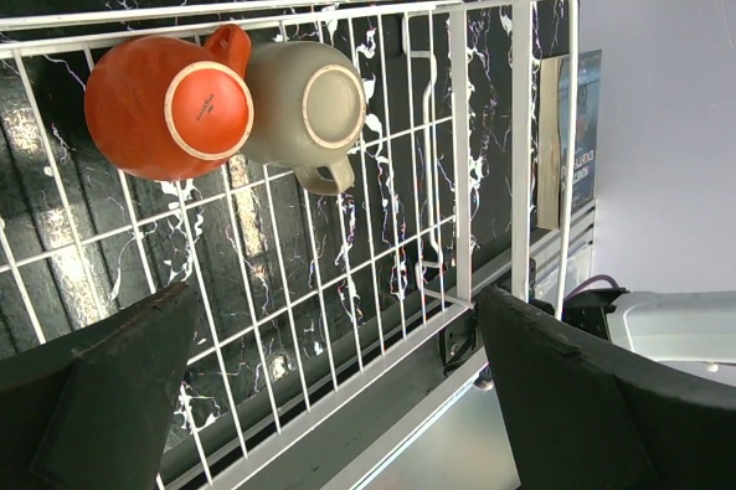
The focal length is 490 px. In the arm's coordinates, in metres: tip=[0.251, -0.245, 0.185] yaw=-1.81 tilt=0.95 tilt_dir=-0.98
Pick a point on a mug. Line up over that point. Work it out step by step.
Mug: at (168, 102)
Going straight down, the gripper lands at: (154, 220)
Offset right in the picture ~ -0.018 m (as if seen from straight overhead; perspective puts the point's pixel right of the landing spot)
Offset up in the picture ~ 0.057 m
Picture right, in the arm's axes = (cos(yaw), sin(yaw)) = (cos(-1.81), sin(-1.81)) = (-0.237, -0.972)
Picture up, in the arm's axes = (-sin(yaw), cos(yaw)) = (0.972, -0.237)
Move = offset right * picture right + offset up * picture up = -0.018 * (-0.237, -0.972) + 0.057 * (0.972, -0.237) = (0.060, 0.004) m
Target = tip + move = (0.251, -0.245) + (0.060, 0.004) = (0.311, -0.241) m
Distance to move = sqrt(0.060**2 + 0.004**2) = 0.060 m
Lined up to begin with (within 0.02 m)? 0.060 >= 0.02, so no
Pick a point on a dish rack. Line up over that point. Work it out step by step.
Dish rack: at (427, 288)
Going straight down, the gripper lands at: (154, 220)
Offset right in the picture ~ 0.280 m
Offset up in the picture ~ -0.111 m
Picture right, in the arm's axes = (cos(yaw), sin(yaw)) = (cos(-1.81), sin(-1.81)) = (-0.237, -0.972)
Picture up, in the arm's axes = (-sin(yaw), cos(yaw)) = (0.972, -0.237)
Move = offset right * picture right + offset up * picture up = 0.280 * (-0.237, -0.972) + (-0.111) * (0.972, -0.237) = (-0.174, -0.246) m
Target = tip + move = (0.251, -0.245) + (-0.174, -0.246) = (0.077, -0.491) m
Distance to move = sqrt((-0.174)**2 + (-0.246)**2) = 0.301 m
Lined up to begin with (within 0.02 m)? 0.301 >= 0.02, so no
